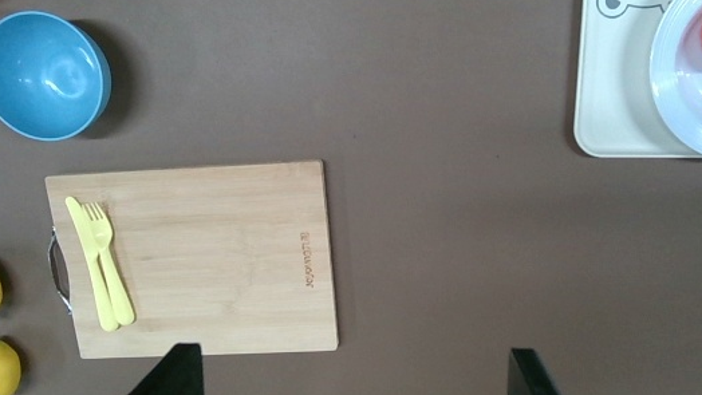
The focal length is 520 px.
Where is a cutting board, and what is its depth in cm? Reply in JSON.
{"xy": [221, 248], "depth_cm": 62.1}
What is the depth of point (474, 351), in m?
0.655
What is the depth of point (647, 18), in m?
0.570
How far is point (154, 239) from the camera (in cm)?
62.1
